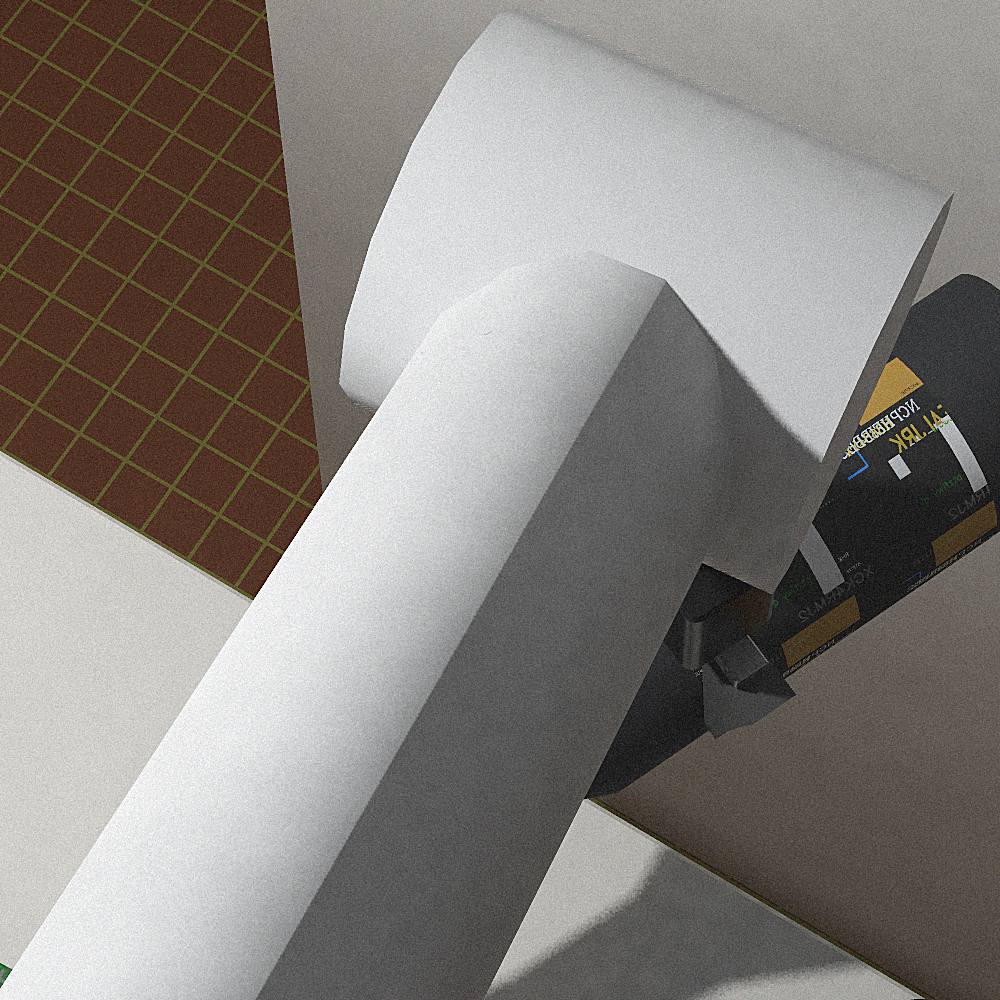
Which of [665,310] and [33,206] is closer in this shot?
[665,310]

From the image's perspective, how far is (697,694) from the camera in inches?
32.84

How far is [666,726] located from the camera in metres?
0.835

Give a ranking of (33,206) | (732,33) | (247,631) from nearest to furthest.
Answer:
(247,631)
(732,33)
(33,206)

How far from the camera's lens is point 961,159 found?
918mm

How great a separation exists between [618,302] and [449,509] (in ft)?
0.228

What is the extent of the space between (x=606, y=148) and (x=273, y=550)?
52.64 inches

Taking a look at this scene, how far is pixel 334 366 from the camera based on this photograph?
1417 millimetres

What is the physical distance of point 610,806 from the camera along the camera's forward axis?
1.830 m

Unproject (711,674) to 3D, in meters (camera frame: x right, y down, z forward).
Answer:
(0.059, 0.049, 0.766)

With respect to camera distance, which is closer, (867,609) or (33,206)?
(867,609)

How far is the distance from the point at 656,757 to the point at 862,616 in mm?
79

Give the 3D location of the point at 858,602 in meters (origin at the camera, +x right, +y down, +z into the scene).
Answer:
(0.111, 0.032, 0.848)

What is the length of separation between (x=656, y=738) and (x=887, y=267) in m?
0.300

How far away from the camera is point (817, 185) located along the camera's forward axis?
57.5 cm

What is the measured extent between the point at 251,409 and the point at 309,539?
4.650 feet

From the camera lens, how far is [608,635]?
1.704ft

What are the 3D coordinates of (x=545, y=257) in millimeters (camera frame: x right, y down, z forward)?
(9, -50, 569)

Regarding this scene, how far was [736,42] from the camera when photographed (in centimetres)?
93.5

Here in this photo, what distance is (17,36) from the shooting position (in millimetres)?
2041

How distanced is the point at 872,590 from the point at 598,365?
0.322m

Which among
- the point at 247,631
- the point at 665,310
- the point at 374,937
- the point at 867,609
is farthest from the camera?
the point at 867,609
